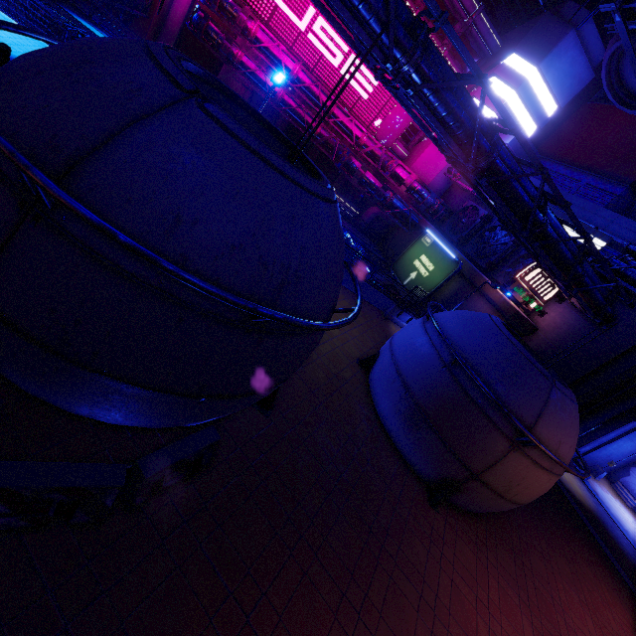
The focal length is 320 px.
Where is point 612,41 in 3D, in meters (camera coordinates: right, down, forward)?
(18.68, -17.54, 20.16)

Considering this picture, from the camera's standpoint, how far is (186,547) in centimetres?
517

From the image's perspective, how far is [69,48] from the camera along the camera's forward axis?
4352 mm

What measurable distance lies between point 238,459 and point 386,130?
1654 inches

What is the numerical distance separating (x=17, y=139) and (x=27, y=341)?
2.44 meters

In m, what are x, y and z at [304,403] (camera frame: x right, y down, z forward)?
(-0.40, 2.58, 9.55)

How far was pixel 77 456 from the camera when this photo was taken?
504cm

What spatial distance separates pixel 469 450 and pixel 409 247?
27.9 metres

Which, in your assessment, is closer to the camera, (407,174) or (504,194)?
(504,194)

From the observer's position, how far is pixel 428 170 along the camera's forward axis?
38781 mm

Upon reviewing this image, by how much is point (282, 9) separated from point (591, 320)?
38306 millimetres

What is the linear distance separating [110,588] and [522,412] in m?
10.3

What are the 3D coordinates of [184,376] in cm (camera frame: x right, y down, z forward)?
(-200, 87, 476)

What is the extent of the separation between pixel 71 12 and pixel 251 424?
3294 cm

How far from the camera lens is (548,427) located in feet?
31.3

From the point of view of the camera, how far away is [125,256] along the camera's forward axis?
3.86 meters

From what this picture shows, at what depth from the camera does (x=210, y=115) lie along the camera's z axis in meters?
4.34

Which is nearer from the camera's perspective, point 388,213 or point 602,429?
point 602,429

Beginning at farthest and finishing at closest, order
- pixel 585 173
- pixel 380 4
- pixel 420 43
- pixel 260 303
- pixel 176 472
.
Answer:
pixel 585 173, pixel 420 43, pixel 380 4, pixel 176 472, pixel 260 303

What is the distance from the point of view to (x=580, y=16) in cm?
3145

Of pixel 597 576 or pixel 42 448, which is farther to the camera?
pixel 597 576

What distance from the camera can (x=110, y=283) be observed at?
390 centimetres

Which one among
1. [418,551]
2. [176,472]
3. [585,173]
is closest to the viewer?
[176,472]
